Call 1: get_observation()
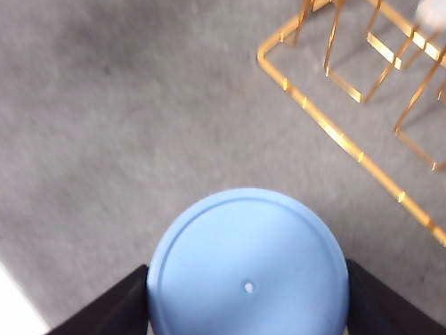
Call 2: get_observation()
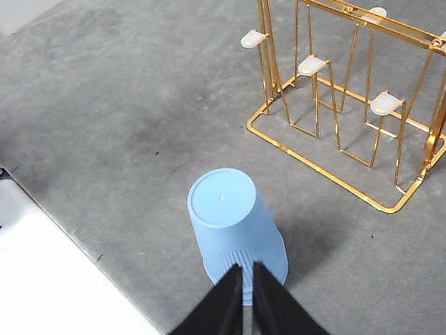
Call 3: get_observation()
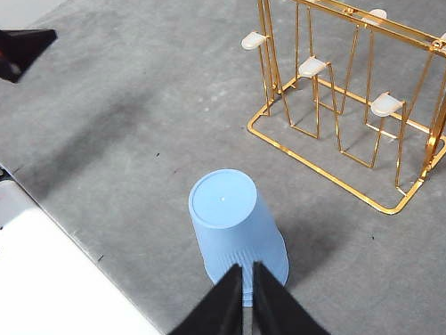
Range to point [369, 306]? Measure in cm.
About 37.9 cm.

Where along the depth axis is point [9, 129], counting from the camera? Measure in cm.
About 65.8 cm.

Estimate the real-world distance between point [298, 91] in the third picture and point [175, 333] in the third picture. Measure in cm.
About 52.3 cm.

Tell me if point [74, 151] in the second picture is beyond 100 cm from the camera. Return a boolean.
False

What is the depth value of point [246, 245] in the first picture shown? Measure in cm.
About 11.6 cm.

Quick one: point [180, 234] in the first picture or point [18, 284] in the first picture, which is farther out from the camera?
Point [18, 284] in the first picture.

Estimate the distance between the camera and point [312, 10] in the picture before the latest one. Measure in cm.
About 66.6 cm.

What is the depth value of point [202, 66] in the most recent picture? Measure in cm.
About 64.8 cm.

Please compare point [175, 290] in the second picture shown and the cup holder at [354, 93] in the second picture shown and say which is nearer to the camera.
Point [175, 290] in the second picture shown.

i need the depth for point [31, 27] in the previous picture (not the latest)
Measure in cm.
About 82.3 cm.

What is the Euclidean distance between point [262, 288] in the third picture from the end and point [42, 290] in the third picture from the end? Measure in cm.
About 23.0 cm.

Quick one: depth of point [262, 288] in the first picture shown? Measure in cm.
About 11.2 cm.

